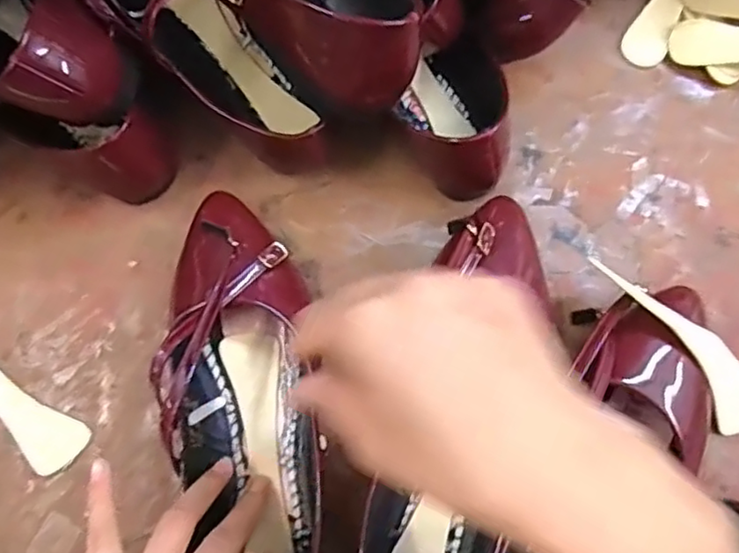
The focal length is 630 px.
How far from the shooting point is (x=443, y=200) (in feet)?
1.373

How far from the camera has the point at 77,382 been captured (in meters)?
0.404

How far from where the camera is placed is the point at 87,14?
1.162 ft

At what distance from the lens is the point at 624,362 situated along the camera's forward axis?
356 mm

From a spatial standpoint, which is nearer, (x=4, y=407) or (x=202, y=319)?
(x=202, y=319)

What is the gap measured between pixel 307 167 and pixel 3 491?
0.262 m

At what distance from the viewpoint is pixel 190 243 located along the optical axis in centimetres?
38.6

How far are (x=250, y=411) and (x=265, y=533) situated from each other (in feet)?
0.219

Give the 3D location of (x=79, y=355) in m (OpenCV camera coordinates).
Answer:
(-0.182, 0.049, 0.408)

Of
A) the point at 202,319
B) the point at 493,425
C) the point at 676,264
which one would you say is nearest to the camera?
the point at 493,425

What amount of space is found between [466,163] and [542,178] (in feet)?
0.214

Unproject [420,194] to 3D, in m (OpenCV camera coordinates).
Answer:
(0.034, -0.055, 0.419)

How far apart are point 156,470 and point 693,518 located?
296 mm

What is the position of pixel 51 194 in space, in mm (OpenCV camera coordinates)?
(-214, -56, 432)

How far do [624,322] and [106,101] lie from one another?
1.040 ft

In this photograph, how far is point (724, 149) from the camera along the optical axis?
0.411 m

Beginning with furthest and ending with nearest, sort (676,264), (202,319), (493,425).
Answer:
(676,264), (202,319), (493,425)

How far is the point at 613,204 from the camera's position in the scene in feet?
1.335

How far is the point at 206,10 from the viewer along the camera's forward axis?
1.312ft

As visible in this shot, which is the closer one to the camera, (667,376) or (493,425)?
(493,425)

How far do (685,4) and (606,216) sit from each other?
16.2cm

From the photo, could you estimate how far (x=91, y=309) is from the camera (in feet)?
1.362

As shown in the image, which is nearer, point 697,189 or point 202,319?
point 202,319
